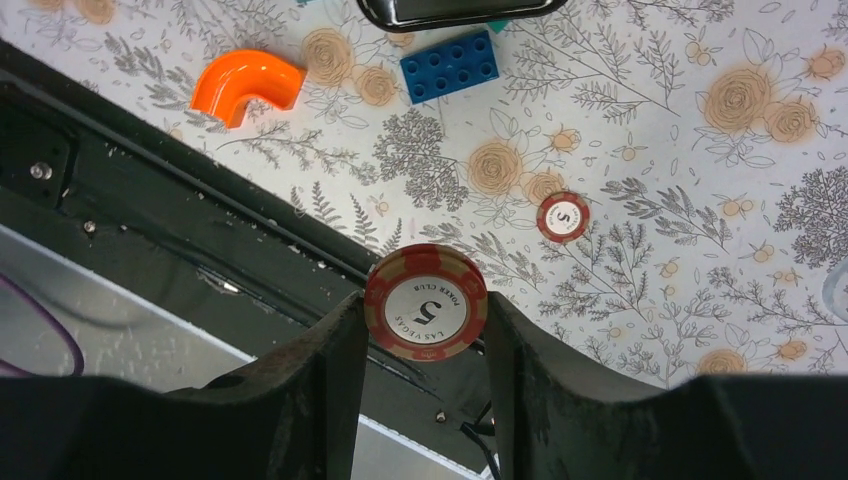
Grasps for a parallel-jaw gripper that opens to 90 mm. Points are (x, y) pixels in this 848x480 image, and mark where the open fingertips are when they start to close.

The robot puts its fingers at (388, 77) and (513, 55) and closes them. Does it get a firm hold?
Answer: Yes

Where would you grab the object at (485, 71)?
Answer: [[438, 27], [460, 106]]

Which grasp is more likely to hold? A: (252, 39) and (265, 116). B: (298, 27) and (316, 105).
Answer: A

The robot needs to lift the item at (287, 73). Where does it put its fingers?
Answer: [[233, 37], [261, 119]]

